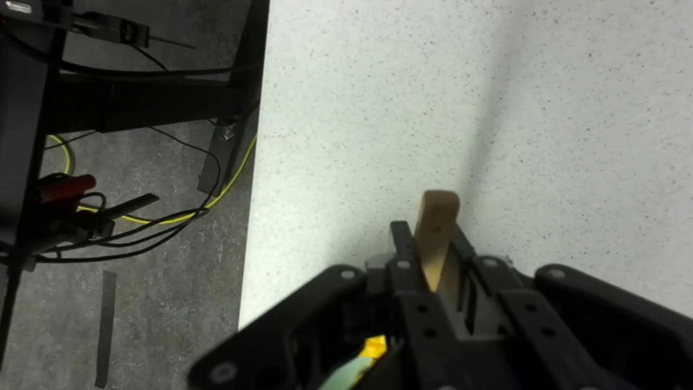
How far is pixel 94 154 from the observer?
1.197 m

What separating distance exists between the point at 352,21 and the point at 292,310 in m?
0.273

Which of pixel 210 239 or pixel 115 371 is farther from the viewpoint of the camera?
pixel 115 371

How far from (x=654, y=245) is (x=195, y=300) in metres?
1.296

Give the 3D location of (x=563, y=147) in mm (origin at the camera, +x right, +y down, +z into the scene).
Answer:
(179, -40, 330)

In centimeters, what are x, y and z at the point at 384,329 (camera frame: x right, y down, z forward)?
(1.1, 4.2, 12.4)

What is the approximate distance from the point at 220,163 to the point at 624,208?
3.256 feet

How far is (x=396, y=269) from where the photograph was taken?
0.408 feet

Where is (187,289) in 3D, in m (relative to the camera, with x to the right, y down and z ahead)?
(-0.537, 0.314, 1.327)

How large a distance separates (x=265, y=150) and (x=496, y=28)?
0.696 feet

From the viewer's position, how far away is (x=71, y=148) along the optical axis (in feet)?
3.923

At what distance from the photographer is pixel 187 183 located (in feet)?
3.893

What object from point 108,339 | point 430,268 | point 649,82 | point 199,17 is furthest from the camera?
point 108,339

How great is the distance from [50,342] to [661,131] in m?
1.857

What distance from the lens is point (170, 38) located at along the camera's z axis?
3.660ft

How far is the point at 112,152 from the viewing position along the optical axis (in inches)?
46.72

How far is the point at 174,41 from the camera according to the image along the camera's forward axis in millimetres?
1109

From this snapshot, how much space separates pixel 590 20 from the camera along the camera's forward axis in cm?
30.6

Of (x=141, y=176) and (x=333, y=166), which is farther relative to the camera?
(x=141, y=176)

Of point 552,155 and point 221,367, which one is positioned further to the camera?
point 552,155

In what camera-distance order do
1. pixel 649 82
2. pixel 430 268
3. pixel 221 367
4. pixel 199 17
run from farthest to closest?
pixel 199 17, pixel 649 82, pixel 430 268, pixel 221 367

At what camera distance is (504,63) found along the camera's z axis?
31.8 centimetres

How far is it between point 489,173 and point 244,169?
969mm
